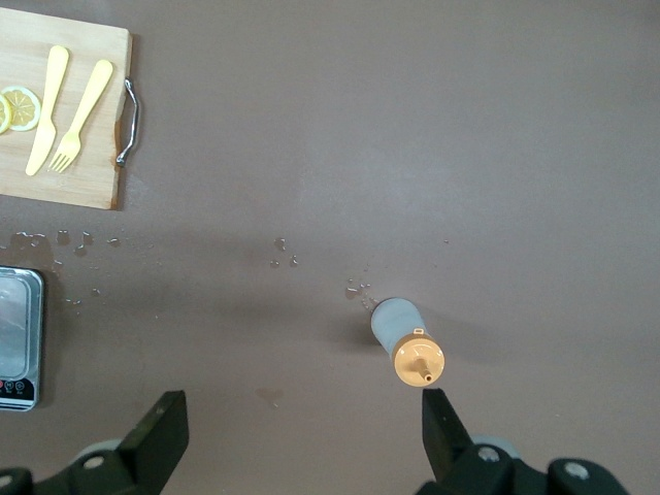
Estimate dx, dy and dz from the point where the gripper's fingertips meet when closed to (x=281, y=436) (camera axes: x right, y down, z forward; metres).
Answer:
(-0.066, 0.221, 0.430)

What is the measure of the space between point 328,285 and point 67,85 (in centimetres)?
43.8

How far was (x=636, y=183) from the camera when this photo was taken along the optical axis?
0.561 metres

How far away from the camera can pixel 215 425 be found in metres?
0.591

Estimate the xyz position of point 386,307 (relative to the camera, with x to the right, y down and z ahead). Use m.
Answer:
(0.074, 0.081, 0.552)

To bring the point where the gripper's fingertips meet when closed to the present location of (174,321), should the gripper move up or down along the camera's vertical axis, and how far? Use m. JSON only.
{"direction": "down", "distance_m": 0.045}

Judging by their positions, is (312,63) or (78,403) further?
(78,403)

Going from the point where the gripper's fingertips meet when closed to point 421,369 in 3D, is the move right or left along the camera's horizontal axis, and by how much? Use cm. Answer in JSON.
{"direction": "right", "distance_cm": 10.4}

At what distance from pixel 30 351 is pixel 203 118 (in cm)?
40.0

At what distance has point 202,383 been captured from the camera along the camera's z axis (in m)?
0.584

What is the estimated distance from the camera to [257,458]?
0.597 meters

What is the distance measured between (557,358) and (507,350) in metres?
0.076

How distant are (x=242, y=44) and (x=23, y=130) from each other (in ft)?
1.026

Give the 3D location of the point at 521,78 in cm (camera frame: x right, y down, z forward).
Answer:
(26.1, -23.5, 54.6)

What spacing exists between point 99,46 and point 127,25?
0.161 feet

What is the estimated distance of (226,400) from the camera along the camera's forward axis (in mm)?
587

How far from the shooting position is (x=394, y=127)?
55.1 cm

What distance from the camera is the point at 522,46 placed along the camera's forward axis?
54.2cm

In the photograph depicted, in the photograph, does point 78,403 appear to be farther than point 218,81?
Yes

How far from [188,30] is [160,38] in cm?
4.0

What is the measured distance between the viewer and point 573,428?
0.597 metres

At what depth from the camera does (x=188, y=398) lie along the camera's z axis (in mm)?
586

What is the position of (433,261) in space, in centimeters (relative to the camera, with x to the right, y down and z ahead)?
(14.4, 1.8, 57.0)

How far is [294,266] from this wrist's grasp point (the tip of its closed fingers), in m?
0.409
